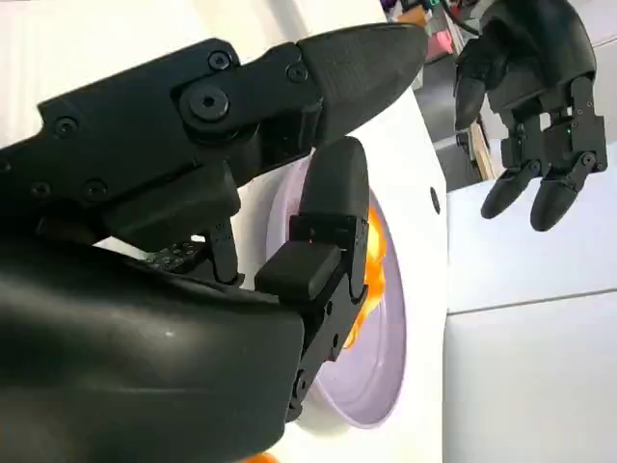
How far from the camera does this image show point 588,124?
25.9cm

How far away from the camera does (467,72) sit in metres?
0.281

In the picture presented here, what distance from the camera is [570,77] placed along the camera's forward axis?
0.247 m

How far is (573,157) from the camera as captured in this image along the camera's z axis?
26.3cm

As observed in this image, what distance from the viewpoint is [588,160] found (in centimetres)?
26.2

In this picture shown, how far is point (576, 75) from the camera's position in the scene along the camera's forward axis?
247mm

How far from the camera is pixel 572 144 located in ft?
0.855

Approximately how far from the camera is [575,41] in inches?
9.63

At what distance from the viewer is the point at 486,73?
277 mm
